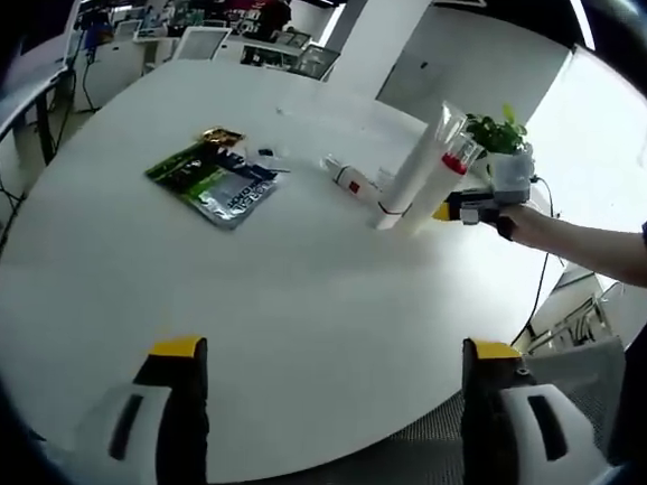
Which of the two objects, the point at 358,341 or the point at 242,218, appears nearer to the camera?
the point at 358,341

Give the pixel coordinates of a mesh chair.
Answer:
[401,469]

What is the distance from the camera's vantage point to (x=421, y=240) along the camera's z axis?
0.34 meters

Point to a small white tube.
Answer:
(349, 179)

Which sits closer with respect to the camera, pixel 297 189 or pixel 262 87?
pixel 297 189

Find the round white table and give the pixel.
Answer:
[256, 291]

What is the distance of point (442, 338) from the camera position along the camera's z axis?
23.1 centimetres

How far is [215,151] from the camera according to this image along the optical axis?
298 millimetres

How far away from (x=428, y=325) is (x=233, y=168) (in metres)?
0.31

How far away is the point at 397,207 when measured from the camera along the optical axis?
0.948 feet

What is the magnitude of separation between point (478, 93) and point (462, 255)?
2779mm

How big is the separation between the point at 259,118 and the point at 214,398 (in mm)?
468

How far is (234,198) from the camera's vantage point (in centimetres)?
25.3

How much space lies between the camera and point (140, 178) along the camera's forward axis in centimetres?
22.1

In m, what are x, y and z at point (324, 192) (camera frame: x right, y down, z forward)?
(0.000, -0.071, 0.326)

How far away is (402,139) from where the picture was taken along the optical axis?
67.8 centimetres

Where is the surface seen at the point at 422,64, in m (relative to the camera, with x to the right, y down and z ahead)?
(1.358, -2.509, 2.406)

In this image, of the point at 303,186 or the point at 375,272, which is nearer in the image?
the point at 375,272

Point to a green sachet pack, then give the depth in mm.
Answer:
(212, 179), 259 mm

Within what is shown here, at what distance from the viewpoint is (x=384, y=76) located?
246.7cm

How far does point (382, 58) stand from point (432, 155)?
119.72 inches

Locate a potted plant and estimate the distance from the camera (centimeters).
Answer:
(493, 133), 71.5 centimeters
